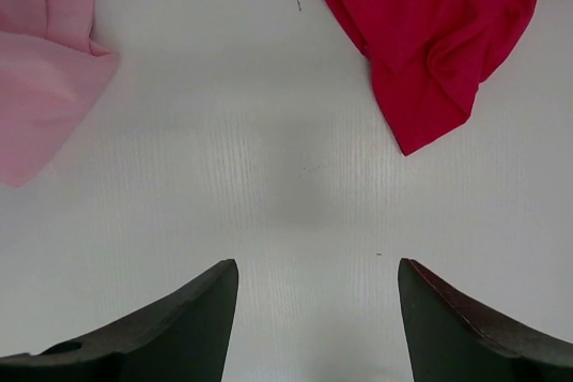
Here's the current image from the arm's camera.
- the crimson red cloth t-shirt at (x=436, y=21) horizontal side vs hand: right
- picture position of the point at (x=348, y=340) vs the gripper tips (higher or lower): lower
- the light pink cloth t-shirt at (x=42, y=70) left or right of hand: left
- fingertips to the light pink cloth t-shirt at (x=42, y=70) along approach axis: 24.6 cm
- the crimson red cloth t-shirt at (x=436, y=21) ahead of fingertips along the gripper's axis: 26.4 cm
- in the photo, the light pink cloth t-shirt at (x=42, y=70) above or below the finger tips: above
